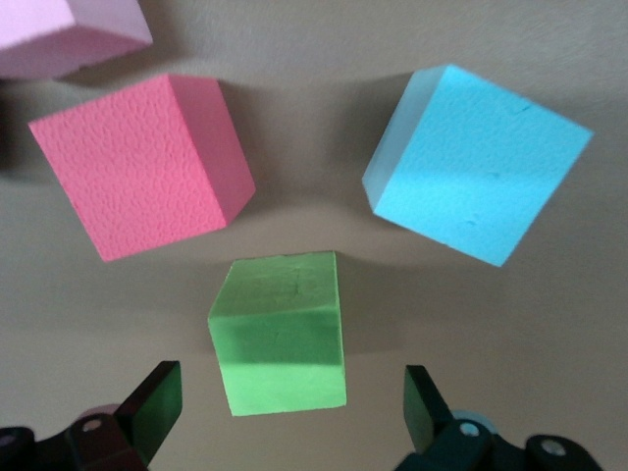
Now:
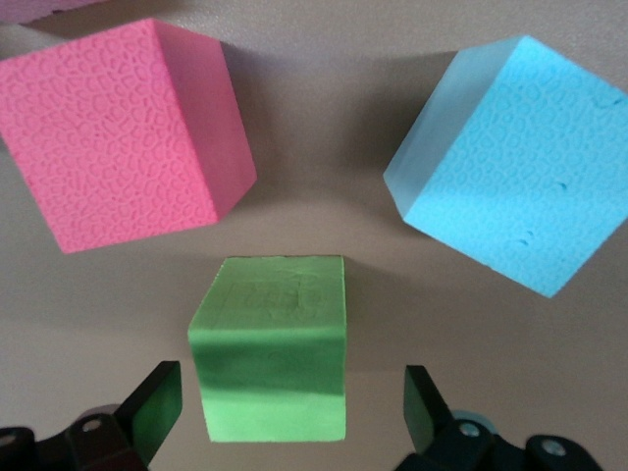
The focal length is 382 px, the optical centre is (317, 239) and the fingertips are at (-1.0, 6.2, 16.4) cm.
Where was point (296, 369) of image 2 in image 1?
[300, 345]
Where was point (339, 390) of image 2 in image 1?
[337, 360]
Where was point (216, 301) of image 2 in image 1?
[229, 295]
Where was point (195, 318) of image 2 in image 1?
[213, 309]
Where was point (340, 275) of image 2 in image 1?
[333, 266]
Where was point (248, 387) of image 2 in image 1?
[260, 364]
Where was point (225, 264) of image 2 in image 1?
[234, 265]
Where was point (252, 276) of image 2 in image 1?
[258, 273]
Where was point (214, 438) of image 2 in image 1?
[235, 412]
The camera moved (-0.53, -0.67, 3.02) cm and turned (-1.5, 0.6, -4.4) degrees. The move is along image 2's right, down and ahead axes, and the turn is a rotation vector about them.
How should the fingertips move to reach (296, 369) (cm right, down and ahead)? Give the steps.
In image 1: (300, 345)
Lens distortion: small
Corrected for the turn = (300, 345) rotated by (1.5, -0.6, 4.4) degrees = (288, 333)
Shift in y = 333 - 369 = -36 px
Pixels from centre = 333 - 239 = 94 px
Depth = (focal length * move down - pixels from centre * move ahead) / shift = (382 * (-0.67) - 94 * 3.02) / (-36) = (-255.94 - 283.88) / (-36) = -539.82 / (-36) = 15.0 cm
Right of the camera = (x - centre x) * depth / focal length = (296 - 317) * 15.0 / 382 = -0.8 cm
Down from the camera = (y - centre y) * depth / focal length = (369 - 239) * 15.0 / 382 = 5.1 cm
Offset = (right, down, depth) - fingertips = (-0.8, 5.1, 15.0) - (-1.0, 6.2, 16.4) = (0.2, -1.1, -1.4) cm
If I closed now, would that point be between the fingertips? maybe
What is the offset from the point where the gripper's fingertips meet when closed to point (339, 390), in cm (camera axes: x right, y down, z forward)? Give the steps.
In image 1: (337, 360)
Lens distortion: small
Corrected for the turn = (337, 360) rotated by (1.5, -0.6, 4.4) degrees = (324, 350)
Shift in y = 350 - 390 = -40 px
Pixels from centre = 350 - 239 = 111 px
Depth = (focal length * move down - pixels from centre * move ahead) / shift = (382 * (-0.67) - 111 * 3.02) / (-40) = (-255.94 - 335.22) / (-40) = -591.16 / (-40) = 14.8 cm
Right of the camera = (x - centre x) * depth / focal length = (339 - 317) * 14.8 / 382 = 0.9 cm
Down from the camera = (y - centre y) * depth / focal length = (390 - 239) * 14.8 / 382 = 5.9 cm
Offset = (right, down, depth) - fingertips = (0.9, 5.9, 14.8) - (-1.0, 6.2, 16.4) = (1.9, -0.3, -1.6) cm
If I closed now, would that point be between the fingertips? yes
